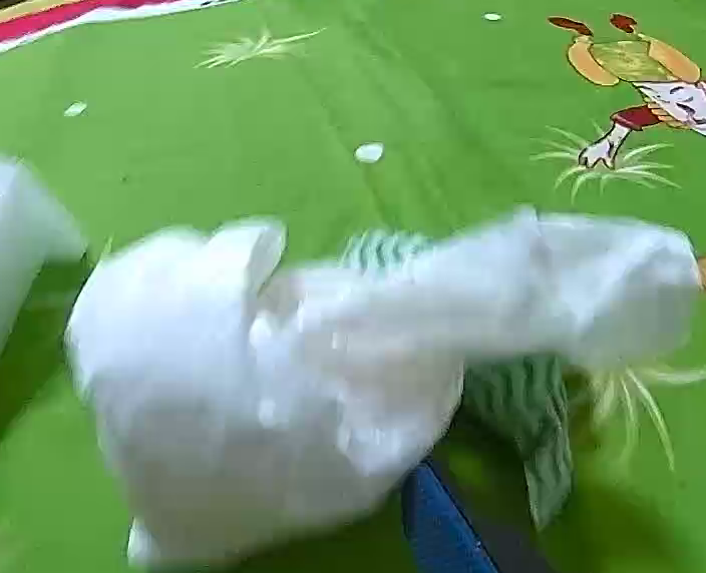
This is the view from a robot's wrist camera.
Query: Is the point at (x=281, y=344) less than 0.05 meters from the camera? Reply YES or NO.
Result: NO
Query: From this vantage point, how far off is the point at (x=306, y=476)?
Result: roughly 0.109 meters
